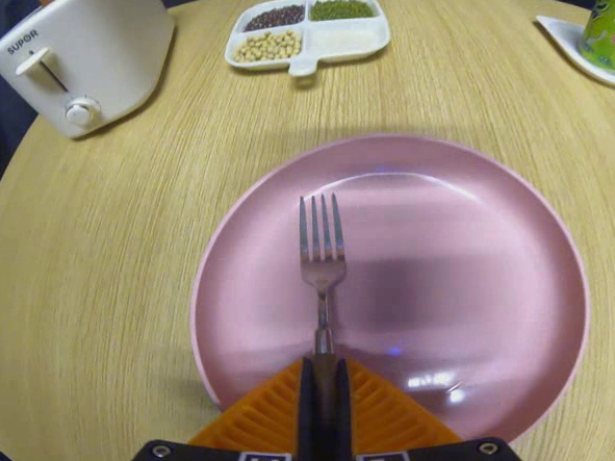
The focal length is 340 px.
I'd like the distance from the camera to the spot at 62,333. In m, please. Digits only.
0.201

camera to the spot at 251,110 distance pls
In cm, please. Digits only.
26.5

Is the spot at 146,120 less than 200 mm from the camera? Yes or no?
no

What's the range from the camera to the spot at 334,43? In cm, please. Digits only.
26.9

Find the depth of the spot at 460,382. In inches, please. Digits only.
5.7

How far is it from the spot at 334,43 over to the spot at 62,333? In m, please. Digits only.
0.363

